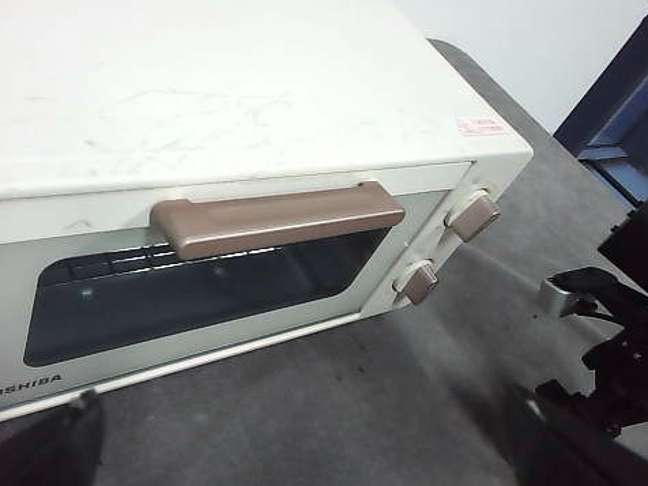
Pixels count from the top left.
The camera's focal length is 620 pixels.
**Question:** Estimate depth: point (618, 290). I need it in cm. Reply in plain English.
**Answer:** About 42.9 centimetres from the camera.

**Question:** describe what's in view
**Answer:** A cream Toshiba toaster oven with a brown door handle and two brown knobs sits on a grey surface, with black robot or gripper parts at the edges of the frame.

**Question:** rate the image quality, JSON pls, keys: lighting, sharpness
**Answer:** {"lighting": "bright, top surface nearly washed out", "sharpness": "slightly soft"}

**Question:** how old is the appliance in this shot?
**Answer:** Can't tell its age from a photo.

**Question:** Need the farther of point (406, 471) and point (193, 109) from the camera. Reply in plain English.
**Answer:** That would be point (406, 471).

